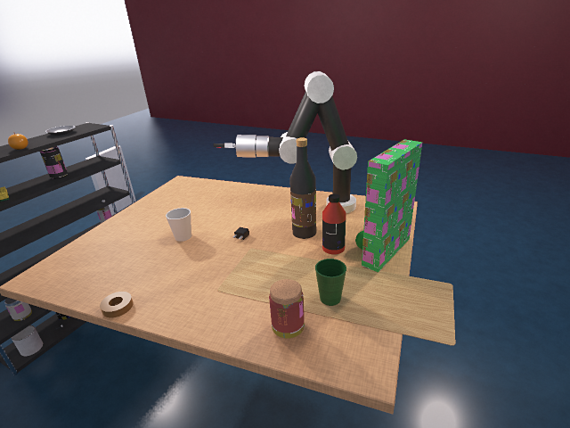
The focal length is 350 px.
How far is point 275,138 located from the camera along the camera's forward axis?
1.108 meters

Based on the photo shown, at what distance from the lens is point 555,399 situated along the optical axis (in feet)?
4.150

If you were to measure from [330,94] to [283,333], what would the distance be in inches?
26.74

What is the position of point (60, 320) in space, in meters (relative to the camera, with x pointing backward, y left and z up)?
(-1.718, 1.089, -0.516)

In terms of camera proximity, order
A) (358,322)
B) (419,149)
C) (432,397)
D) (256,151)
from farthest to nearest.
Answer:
(432,397) → (256,151) → (419,149) → (358,322)

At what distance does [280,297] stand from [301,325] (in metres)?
0.094

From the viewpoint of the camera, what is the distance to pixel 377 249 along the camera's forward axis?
0.897 metres

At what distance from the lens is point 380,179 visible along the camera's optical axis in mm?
811

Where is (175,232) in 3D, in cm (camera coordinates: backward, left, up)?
(-109.6, 33.7, -5.6)

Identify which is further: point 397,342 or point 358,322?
point 358,322

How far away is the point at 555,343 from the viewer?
147.2 cm

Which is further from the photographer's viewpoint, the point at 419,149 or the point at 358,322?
the point at 419,149

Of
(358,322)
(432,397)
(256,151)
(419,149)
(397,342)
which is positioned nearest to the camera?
(397,342)

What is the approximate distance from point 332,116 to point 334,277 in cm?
53.1

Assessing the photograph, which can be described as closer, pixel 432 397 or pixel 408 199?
pixel 408 199

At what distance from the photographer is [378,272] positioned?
926mm

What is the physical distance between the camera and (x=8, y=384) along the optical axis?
143.5 centimetres

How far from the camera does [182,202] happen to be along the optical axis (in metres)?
1.361

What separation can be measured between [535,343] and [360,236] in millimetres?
1072

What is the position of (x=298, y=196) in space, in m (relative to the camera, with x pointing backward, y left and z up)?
(-1.026, -0.040, 0.050)

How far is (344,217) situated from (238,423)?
84.5 centimetres

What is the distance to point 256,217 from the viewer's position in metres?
1.230

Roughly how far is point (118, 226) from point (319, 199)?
71.9 cm
